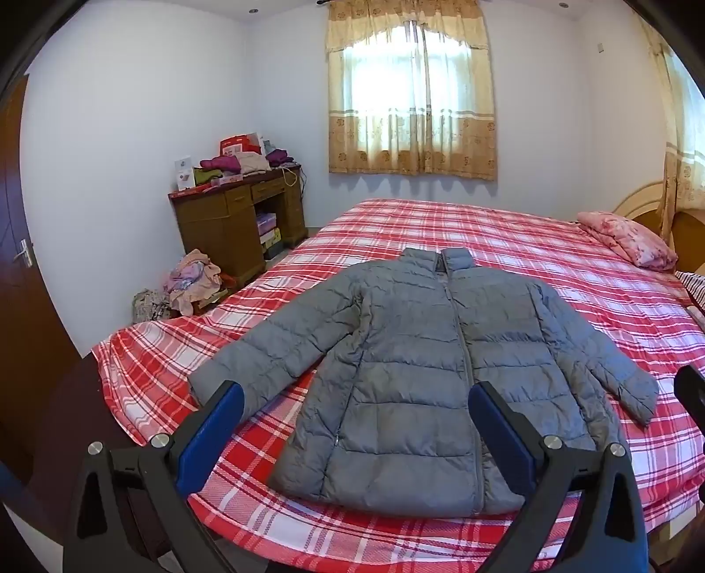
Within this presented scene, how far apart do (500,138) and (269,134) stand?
7.040 ft

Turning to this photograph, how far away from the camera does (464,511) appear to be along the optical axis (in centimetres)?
22.2

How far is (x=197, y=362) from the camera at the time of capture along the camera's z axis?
431 millimetres

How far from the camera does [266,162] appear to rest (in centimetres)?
194.1

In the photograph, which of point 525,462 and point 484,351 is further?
point 484,351

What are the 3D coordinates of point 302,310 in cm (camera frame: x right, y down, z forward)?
(-10.1, 1.4, 51.3)

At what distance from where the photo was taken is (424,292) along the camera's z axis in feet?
1.891

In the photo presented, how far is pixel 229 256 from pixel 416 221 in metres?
1.283

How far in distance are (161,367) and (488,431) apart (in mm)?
545

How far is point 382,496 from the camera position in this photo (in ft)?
0.802

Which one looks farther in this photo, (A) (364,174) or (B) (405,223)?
(A) (364,174)

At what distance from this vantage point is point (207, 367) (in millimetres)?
377

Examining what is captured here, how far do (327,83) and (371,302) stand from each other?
2.437m

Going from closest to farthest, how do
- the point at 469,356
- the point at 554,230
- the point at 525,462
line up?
1. the point at 525,462
2. the point at 469,356
3. the point at 554,230

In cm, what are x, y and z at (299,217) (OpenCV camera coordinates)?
(-53.0, -82.6, 248.6)

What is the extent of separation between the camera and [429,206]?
4.575 ft

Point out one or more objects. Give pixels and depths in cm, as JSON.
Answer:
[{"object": "brown desk", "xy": [238, 220], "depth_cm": 169.4}, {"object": "bed", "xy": [506, 246], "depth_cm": 87.6}, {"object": "grey jacket", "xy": [432, 366], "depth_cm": 39.6}]

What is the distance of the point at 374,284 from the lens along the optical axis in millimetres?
569
